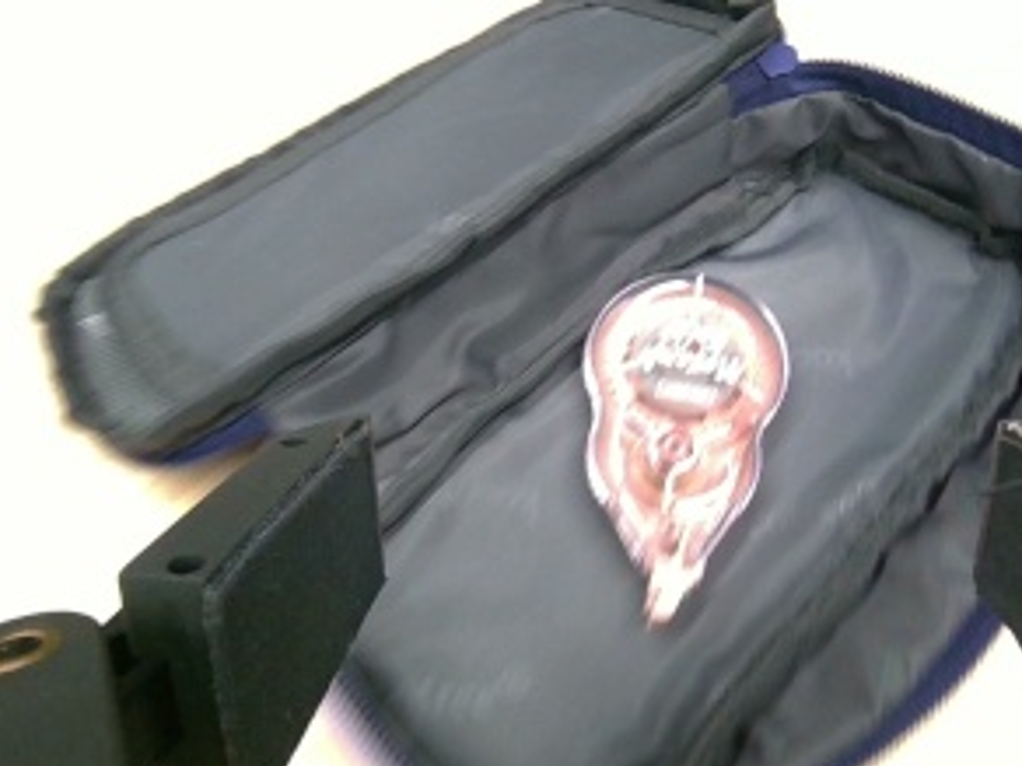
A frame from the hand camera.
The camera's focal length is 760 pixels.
Which side of the photo is the pink correction tape dispenser at [687, 351] on, right or left?

right

A person facing toward the camera: which side of the pink correction tape dispenser at [687, 351] is the pouch at [379, 278] on for them, left or right?

right

